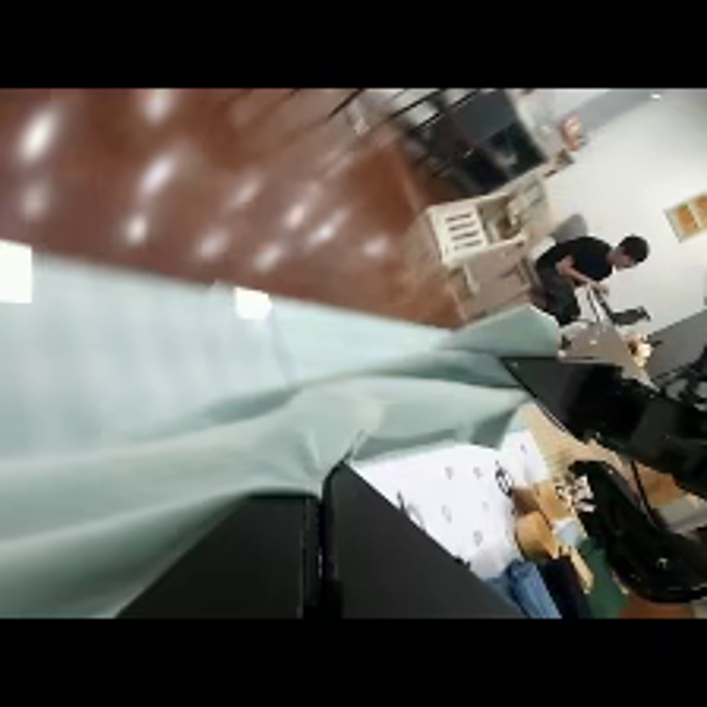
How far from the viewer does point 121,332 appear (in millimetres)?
811

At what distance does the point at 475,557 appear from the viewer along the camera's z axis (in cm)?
130.4

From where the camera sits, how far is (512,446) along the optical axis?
1755mm

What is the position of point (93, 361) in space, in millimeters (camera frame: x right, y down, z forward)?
(-235, -4, 754)

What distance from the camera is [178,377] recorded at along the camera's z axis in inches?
33.87

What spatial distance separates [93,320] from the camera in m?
0.781

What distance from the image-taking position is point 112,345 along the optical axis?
790 millimetres

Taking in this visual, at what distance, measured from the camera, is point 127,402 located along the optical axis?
0.769 m

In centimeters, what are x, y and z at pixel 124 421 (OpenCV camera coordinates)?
(-20.3, 5.5, 75.2)

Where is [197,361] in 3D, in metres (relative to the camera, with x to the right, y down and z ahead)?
(-0.158, -0.005, 0.904)

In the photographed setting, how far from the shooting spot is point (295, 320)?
1160 millimetres

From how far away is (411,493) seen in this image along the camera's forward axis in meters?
1.210
